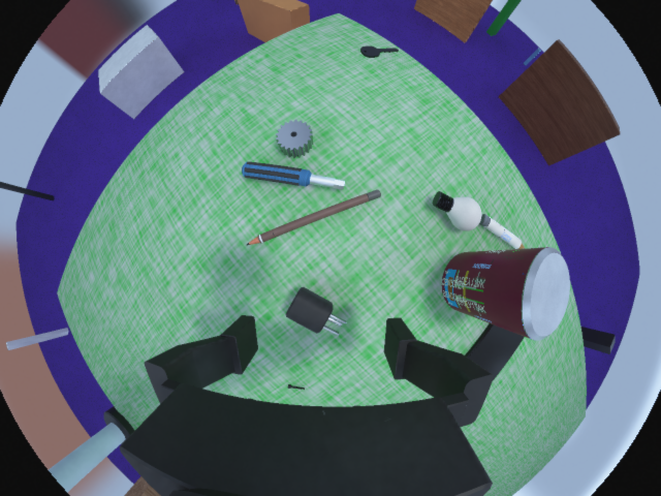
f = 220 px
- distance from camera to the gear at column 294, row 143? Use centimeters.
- approx. 20.1 cm
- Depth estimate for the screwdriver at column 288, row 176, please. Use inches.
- approx. 7.9 in
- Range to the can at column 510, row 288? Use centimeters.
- approx. 11.2 cm
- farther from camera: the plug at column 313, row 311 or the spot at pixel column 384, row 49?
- the spot at pixel column 384, row 49
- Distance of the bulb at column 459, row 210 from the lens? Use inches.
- approx. 7.5 in
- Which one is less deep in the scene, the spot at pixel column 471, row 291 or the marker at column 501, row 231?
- the spot at pixel column 471, row 291
